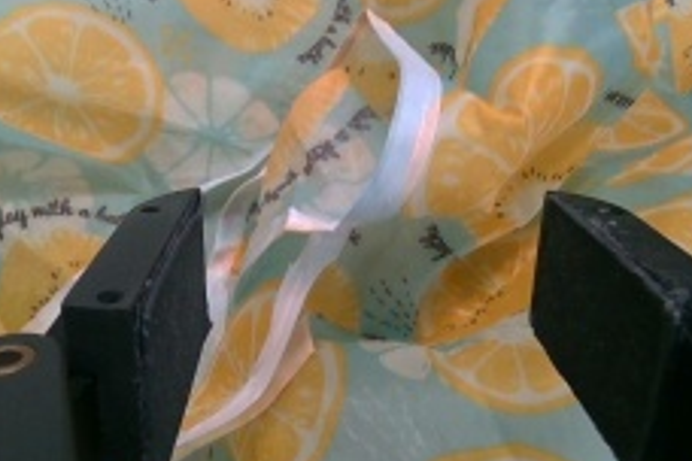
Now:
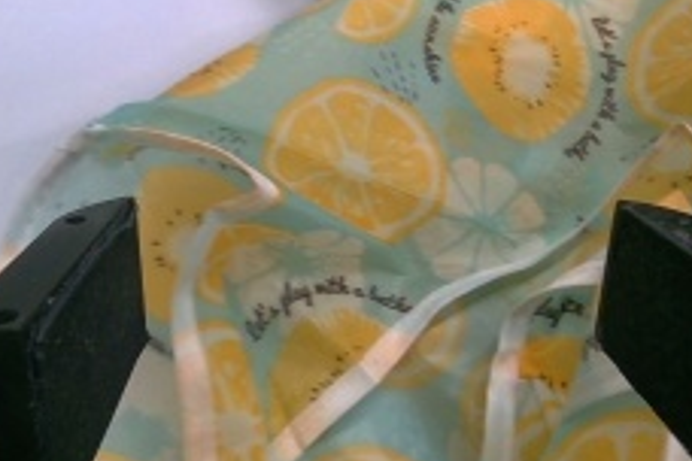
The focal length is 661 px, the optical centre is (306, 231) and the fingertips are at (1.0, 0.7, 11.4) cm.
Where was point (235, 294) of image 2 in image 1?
out of view
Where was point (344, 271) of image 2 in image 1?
[69, 193]
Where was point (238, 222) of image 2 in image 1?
out of view
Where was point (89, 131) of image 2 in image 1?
out of view
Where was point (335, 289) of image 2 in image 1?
[56, 211]
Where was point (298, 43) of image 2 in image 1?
out of view
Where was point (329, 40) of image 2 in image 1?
out of view
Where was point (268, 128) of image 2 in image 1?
out of view
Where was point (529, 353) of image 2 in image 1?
[242, 249]
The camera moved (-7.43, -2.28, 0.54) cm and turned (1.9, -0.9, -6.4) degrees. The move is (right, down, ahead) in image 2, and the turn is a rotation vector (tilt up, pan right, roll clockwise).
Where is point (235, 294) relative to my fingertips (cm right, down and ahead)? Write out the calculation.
Match in image 1: out of view, so can't triangulate
Estimated depth ≈ 17.3 cm
Right of the camera = (x - centre x) · depth / focal length = (235 - 306) · 17.3 / 661 = -1.9 cm
Down from the camera = (y - centre y) · depth / focal length = (294 - 231) · 17.3 / 661 = 1.6 cm
From the fingertips = (right, down, depth) - fingertips = (-1.9, 1.6, 17.3) - (1.0, 0.7, 11.4) = (-2.9, 0.9, 5.9) cm
Between the fingers? no
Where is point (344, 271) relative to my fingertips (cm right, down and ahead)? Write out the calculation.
Match in image 1: (69, 193)
Lens distortion: small
Without the rotation = (69, 193) rotated by (-1.9, 0.9, 6.4) degrees = (86, 190)
Shift in x = 86 - 344 = -258 px
Pixels from centre = 86 - 306 = -220 px
Depth = (focal length · move right - pixels from centre · move ahead) / shift = (661 · (-7.43) - (-220) · 0.54) / (-258) = (-4911.23 - (-118.8)) / (-258) = -4792.43 / (-258) = 18.6 cm
Right of the camera = (x - centre x) · depth / focal length = (344 - 306) · 18.6 / 661 = 1.1 cm
Down from the camera = (y - centre y) · depth / focal length = (271 - 231) · 18.6 / 661 = 1.1 cm
From the fingertips = (right, down, depth) - fingertips = (1.1, 1.1, 18.6) - (1.0, 0.7, 11.4) = (0.1, 0.4, 7.2) cm
Between the fingers? no
